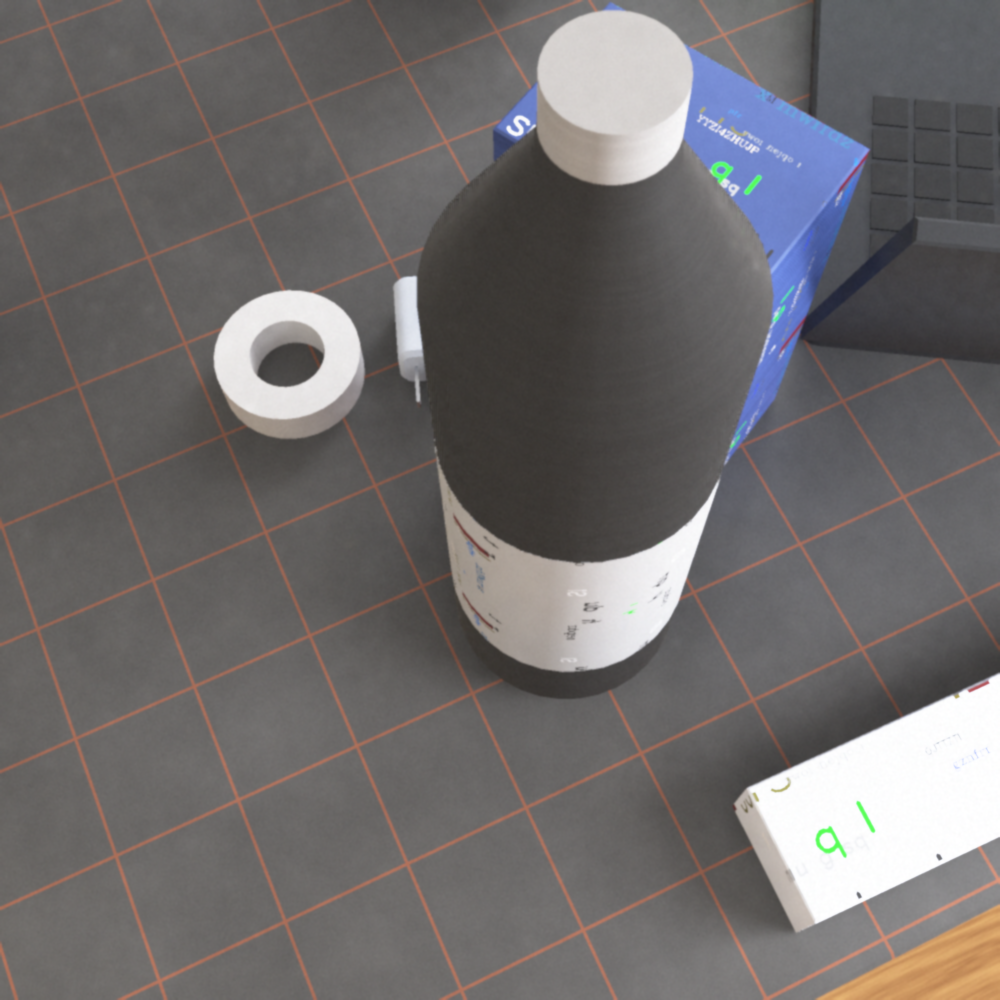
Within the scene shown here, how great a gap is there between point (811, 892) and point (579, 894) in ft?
0.283

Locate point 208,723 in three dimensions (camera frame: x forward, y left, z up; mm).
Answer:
(530, 114, -87)

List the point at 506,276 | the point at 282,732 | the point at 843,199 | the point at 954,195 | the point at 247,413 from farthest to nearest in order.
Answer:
the point at 954,195, the point at 247,413, the point at 282,732, the point at 843,199, the point at 506,276

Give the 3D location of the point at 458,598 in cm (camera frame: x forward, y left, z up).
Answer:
(50.9, 1.6, -3.7)

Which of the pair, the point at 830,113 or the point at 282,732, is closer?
the point at 282,732

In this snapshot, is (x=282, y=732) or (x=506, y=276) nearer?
(x=506, y=276)

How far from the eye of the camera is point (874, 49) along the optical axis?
0.639 metres

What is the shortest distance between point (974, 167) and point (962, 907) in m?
0.323

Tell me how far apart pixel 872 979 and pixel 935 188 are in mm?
791

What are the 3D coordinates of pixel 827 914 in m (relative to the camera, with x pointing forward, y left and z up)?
(0.465, -0.112, -0.142)

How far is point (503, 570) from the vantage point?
1.361 ft

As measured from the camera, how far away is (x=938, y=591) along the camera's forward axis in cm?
54.7

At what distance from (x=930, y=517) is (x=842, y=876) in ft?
0.536

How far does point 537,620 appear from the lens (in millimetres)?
445

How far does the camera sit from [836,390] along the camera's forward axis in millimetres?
583

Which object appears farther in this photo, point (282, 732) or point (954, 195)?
point (954, 195)

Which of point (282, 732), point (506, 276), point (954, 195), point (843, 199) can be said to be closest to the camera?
point (506, 276)

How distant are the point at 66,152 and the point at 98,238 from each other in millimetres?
52

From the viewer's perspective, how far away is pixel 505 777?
52.1cm

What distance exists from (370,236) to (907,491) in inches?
10.27

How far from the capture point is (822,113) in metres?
0.625

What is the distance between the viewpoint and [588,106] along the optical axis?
10.21 inches

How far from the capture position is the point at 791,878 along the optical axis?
47.2cm
